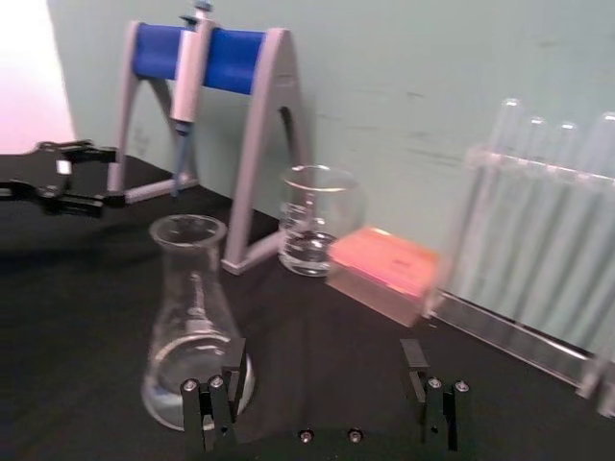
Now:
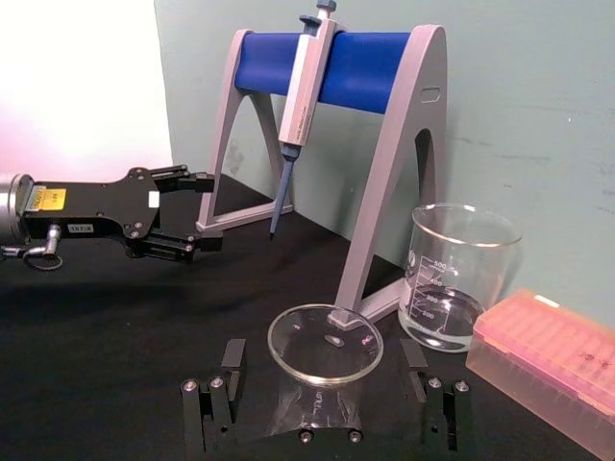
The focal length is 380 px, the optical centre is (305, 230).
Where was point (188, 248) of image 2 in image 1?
[97, 203]
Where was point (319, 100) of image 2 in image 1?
[204, 84]
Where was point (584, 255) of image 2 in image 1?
[403, 197]
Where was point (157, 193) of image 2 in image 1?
[65, 162]
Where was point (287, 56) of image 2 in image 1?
[174, 47]
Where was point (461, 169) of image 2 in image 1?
[322, 139]
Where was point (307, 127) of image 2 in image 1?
[194, 107]
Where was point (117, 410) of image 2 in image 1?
[47, 336]
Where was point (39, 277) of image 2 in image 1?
out of view
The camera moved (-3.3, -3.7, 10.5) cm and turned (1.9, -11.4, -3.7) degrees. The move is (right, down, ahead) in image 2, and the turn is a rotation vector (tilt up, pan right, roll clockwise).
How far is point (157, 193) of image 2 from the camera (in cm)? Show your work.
In image 1: (65, 162)
Lens distortion: small
Corrected for the turn = (65, 162) rotated by (-1.9, 11.4, 3.7) degrees = (165, 169)
Parallax in y = 169 - 193 = -24 px
Pixels from centre = 169 - 230 = -61 px
Depth = (focal length * move down - pixels from centre * move ahead) / parallax = (380 * (-3.7) - (-61) * 10.5) / (-24) = (-1406 - (-640.5)) / (-24) = -765.5 / (-24) = 31.9 cm
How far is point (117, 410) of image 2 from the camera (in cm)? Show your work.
In image 1: (47, 336)
Lens distortion: small
Corrected for the turn = (47, 336) rotated by (-1.9, 11.4, 3.7) degrees = (138, 325)
Parallax in y = 325 - 410 = -85 px
Pixels from centre = 325 - 230 = 95 px
Depth = (focal length * move down - pixels from centre * move ahead) / parallax = (380 * (-3.7) - 95 * 10.5) / (-85) = (-1406 - 997.5) / (-85) = -2403.5 / (-85) = 28.3 cm
